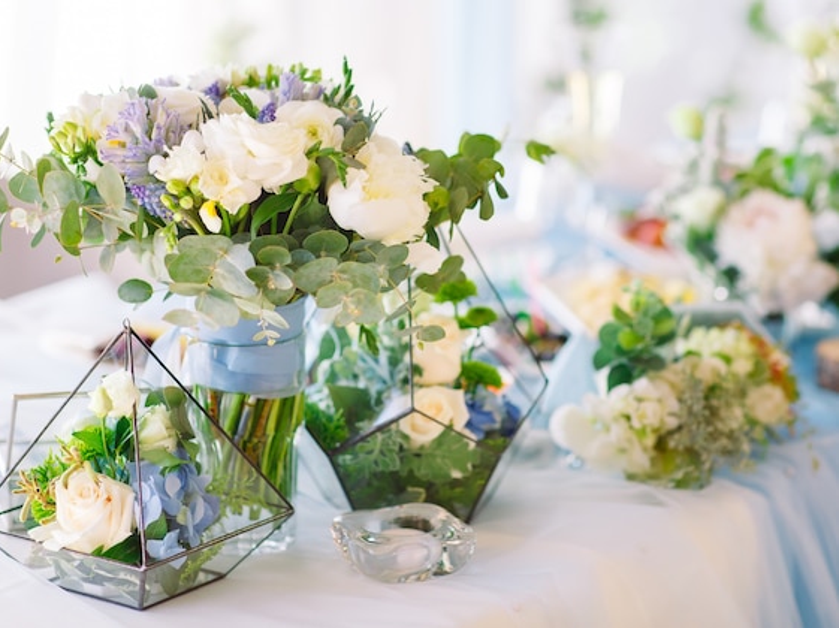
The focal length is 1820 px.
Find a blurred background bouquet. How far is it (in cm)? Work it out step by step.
Position in the image: (679, 398)
Opposite edges: (551, 419), (793, 377)
Span in the image = √((793 - 551)² + (419 - 377)²) = 246 px
Actual span ≈ 20.9 cm
Depth = focal length · actual span / span in the image = 1820 · 20.9 / 246 = 154.6 cm
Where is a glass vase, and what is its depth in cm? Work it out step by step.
Position in the image: (250, 392)
Opposite edges: (229, 329), (292, 542)
Span in the image = √((292 - 229)² + (542 - 329)²) = 222 px
Actual span ≈ 16.4 cm
Depth = focal length · actual span / span in the image = 1820 · 16.4 / 222 = 134.5 cm
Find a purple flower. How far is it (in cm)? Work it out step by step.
Position in the image: (142, 145)
Opposite edges: (142, 205), (144, 99)
Span in the image = √((144 - 142)² + (205 - 99)²) = 106 px
Actual span ≈ 7.3 cm
Depth = focal length · actual span / span in the image = 1820 · 7.3 / 106 = 125.3 cm
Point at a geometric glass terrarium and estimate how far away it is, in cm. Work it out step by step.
Position in the image: (130, 489)
Opposite edges: (2, 480), (292, 507)
Span in the image = √((292 - 2)² + (507 - 480)²) = 291 px
Actual span ≈ 20.5 cm
Depth = focal length · actual span / span in the image = 1820 · 20.5 / 291 = 128.2 cm
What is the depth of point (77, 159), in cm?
127.4
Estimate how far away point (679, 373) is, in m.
1.540
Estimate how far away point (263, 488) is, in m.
1.326
